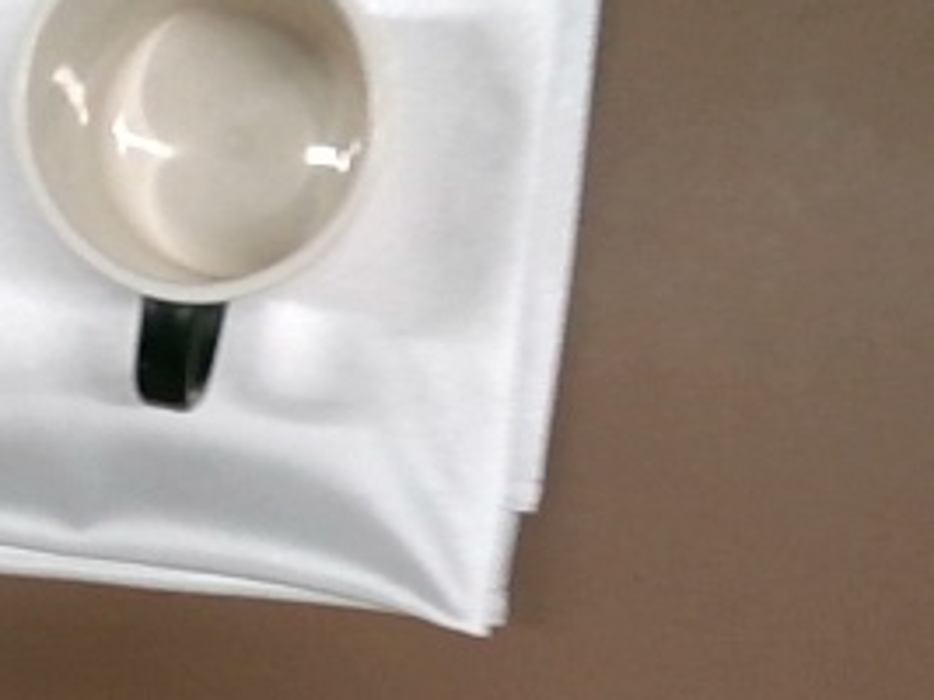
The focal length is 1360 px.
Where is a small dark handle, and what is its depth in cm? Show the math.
Pixel: (180, 334)
Opposite edges: (172, 408), (183, 307)
Size in the image = sqrt((183 - 172)^2 + (408 - 307)^2) = 102 px
Real size ≈ 2.8 cm
Distance = focal length * real size / size in the image = 1360 * 2.8 / 102 = 37.3 cm
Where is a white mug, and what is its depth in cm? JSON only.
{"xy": [197, 78], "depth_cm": 41.8}
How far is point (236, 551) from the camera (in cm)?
42.9
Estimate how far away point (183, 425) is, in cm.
42.8
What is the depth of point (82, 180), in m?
0.397
